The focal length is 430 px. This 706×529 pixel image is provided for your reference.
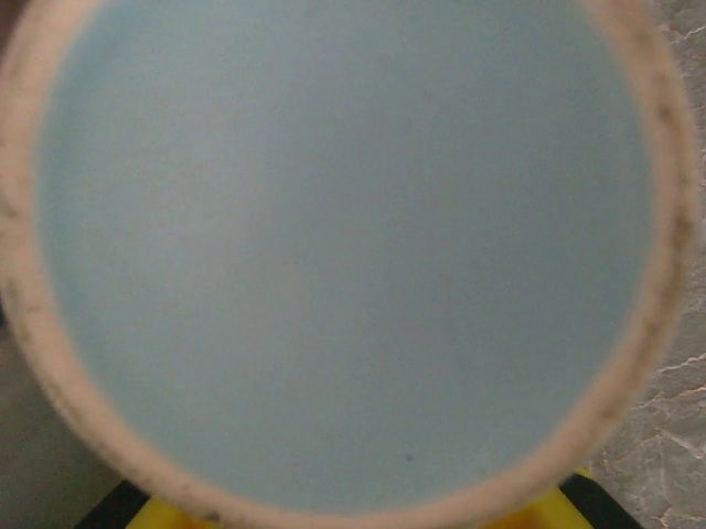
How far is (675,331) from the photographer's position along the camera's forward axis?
0.132 metres

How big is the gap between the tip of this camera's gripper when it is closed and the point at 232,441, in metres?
0.062

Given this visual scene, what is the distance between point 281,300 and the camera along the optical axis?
0.035 metres

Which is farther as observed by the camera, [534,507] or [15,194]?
[534,507]

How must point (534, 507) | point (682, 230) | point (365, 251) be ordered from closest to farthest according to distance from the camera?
point (365, 251) < point (534, 507) < point (682, 230)

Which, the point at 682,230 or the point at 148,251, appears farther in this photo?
the point at 682,230

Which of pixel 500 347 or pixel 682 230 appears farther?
pixel 682 230

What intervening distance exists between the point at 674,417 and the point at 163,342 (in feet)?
0.528

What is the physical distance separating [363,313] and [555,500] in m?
0.044

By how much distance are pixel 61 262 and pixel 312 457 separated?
0.027 meters

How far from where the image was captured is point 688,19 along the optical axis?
117 mm

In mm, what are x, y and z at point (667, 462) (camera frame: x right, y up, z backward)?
(101, -66, -140)

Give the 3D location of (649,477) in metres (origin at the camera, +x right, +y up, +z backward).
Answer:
(0.096, -0.072, -0.141)

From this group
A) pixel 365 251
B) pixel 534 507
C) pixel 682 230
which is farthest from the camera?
pixel 682 230

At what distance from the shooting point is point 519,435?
36 mm

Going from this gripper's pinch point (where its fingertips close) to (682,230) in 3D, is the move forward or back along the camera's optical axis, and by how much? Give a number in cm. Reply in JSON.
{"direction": "forward", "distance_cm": 3.3}

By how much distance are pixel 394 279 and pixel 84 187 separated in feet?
0.089

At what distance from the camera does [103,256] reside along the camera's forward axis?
3.6 cm

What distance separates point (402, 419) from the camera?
35mm

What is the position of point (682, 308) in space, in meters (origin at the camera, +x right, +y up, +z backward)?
(0.099, -0.014, -0.131)

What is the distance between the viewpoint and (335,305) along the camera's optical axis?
0.115 ft

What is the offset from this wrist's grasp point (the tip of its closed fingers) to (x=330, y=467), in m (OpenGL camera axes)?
(-0.003, 0.018, 0.059)

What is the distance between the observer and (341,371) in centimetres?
3.5

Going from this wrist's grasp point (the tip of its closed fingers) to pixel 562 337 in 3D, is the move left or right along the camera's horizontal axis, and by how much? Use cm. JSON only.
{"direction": "right", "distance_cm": 1.7}

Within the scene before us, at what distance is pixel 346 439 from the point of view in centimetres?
3.5
